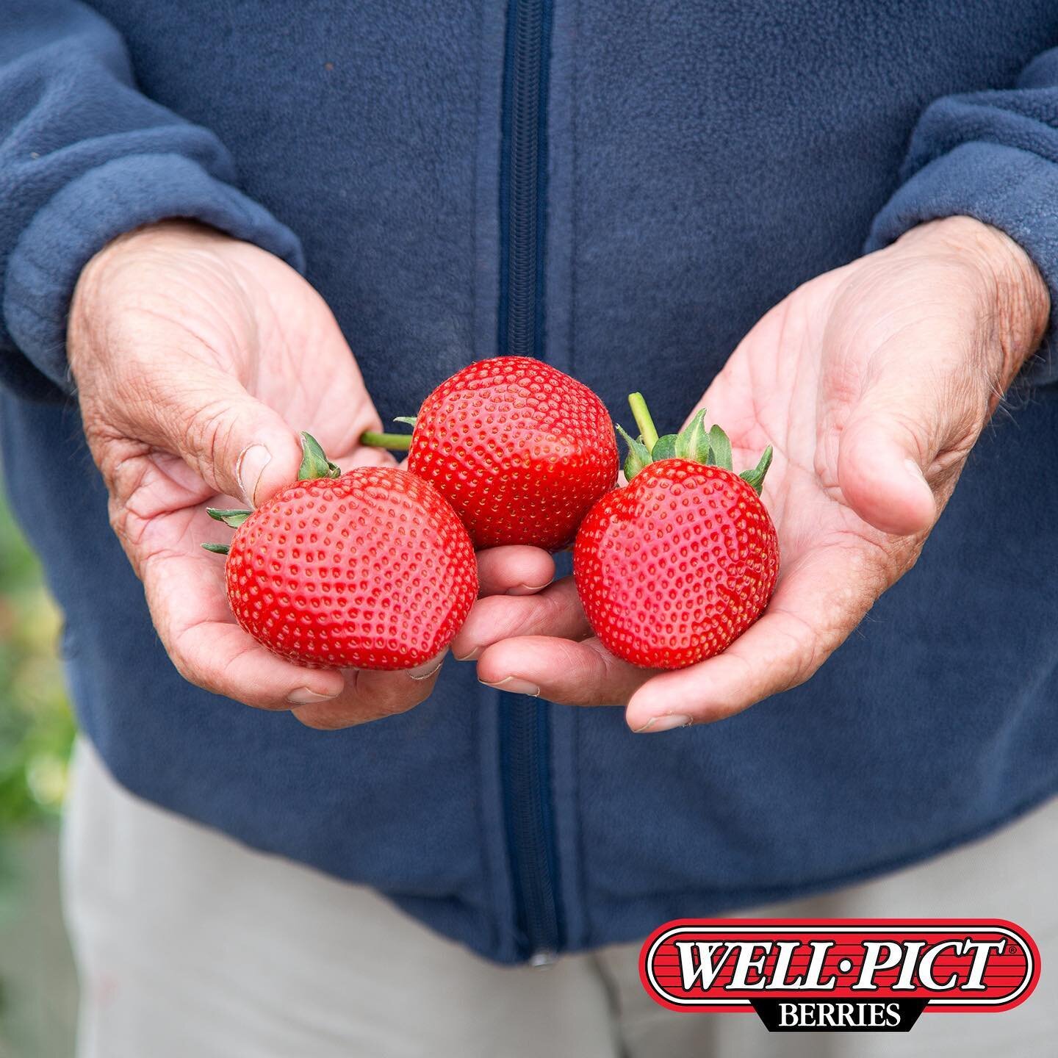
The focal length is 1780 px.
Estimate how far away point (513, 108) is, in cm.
47.0
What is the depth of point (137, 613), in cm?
52.3
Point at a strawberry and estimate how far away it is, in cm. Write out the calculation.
Position in the image: (351, 567)
Opposite edges: (206, 546), (476, 580)
Apparent size = sqrt((476 - 206)^2 + (580 - 546)^2) = 272 px
Real size ≈ 6.6 cm
Depth = focal length * real size / apparent size = 1780 * 6.6 / 272 = 43.2 cm
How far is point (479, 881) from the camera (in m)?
0.523
